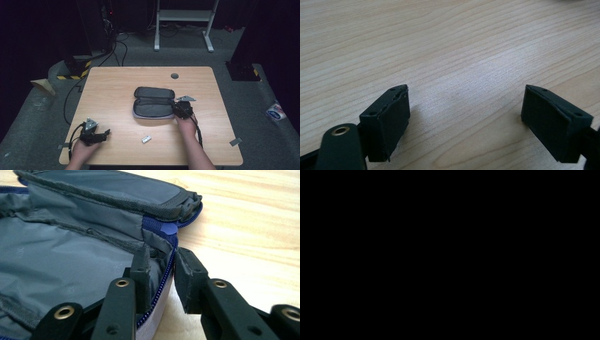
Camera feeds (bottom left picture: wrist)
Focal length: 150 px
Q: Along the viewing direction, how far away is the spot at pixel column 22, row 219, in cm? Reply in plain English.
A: Looks like 17.5 cm.
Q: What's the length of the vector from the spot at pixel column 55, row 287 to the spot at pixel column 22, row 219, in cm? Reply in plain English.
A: Somewhere around 11.1 cm.
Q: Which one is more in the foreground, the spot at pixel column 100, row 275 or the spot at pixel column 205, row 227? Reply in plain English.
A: It looks like the spot at pixel column 100, row 275 is nearer.
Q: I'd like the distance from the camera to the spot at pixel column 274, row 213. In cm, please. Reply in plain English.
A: The camera is 17.7 cm from the spot at pixel column 274, row 213.
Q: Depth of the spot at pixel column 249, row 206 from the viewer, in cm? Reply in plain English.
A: Maybe 18.5 cm.
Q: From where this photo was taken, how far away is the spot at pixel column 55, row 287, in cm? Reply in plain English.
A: I'd estimate 12.2 cm.
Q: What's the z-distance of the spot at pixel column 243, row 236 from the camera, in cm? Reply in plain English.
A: It's 16.2 cm away.
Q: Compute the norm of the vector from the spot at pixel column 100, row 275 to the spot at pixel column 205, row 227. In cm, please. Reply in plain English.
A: 12.2 cm
